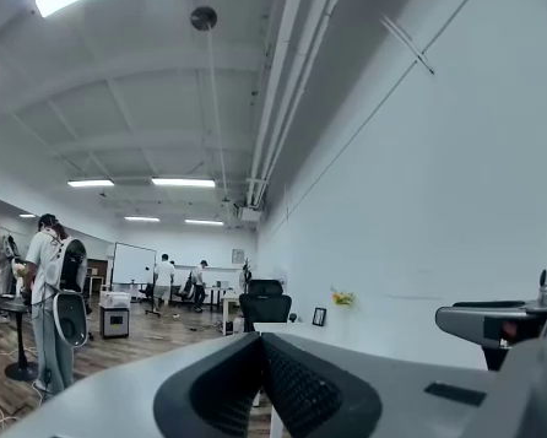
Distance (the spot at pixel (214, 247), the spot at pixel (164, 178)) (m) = 2.76
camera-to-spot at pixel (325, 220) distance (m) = 1.72
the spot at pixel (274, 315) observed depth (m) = 1.68
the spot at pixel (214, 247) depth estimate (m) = 5.35
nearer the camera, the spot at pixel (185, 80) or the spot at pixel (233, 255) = spot at pixel (185, 80)
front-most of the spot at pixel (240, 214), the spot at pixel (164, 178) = spot at pixel (164, 178)
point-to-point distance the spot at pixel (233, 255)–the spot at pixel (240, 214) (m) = 1.33
